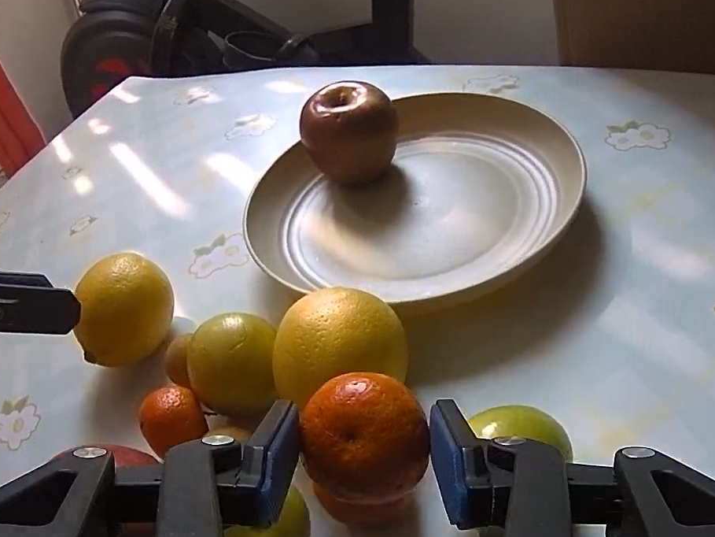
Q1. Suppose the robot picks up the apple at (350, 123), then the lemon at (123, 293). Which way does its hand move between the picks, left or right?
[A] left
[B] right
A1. A

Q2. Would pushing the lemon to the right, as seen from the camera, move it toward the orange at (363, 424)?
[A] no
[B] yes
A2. B

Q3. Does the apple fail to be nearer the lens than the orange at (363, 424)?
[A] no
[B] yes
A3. B

